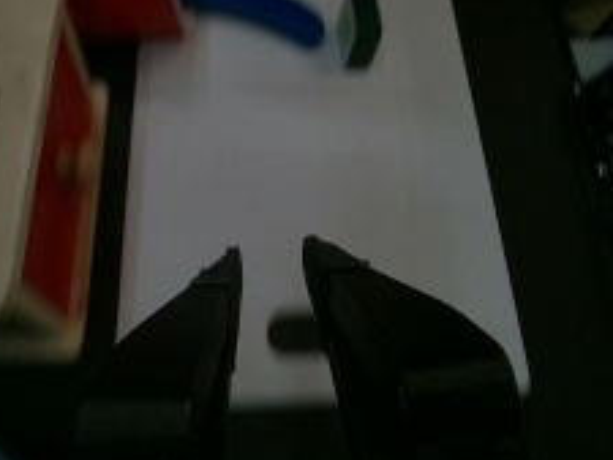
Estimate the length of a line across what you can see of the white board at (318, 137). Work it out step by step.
Actual size ~ 24.6 cm
Edge pixels: (134, 137), (478, 137)
Apparent size = 478 - 134 = 344 px
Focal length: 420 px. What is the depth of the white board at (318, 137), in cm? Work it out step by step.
Depth = focal length * actual size / apparent size = 420 * 24.6 / 344 = 30.0 cm
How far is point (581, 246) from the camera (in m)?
0.280
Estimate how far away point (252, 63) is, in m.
0.319
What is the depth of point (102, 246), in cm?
26.0
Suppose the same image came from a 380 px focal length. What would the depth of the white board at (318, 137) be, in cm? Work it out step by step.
Depth = focal length * actual size / apparent size = 380 * 24.6 / 344 = 27.2 cm
